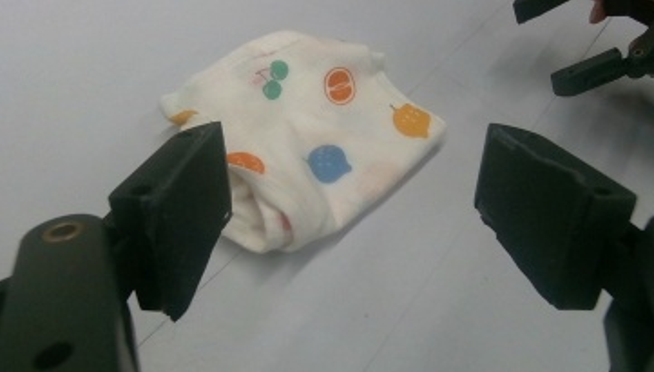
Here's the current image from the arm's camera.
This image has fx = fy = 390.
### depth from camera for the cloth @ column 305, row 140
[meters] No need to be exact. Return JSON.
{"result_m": 0.25}

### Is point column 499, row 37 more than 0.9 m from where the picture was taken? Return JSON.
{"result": false}

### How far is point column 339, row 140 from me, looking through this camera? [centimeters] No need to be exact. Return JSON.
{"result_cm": 26}

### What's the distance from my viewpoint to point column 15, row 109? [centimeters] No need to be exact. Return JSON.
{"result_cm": 24}

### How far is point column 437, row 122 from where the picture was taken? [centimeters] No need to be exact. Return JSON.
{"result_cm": 27}

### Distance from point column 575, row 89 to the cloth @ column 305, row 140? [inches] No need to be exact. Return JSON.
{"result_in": 7}

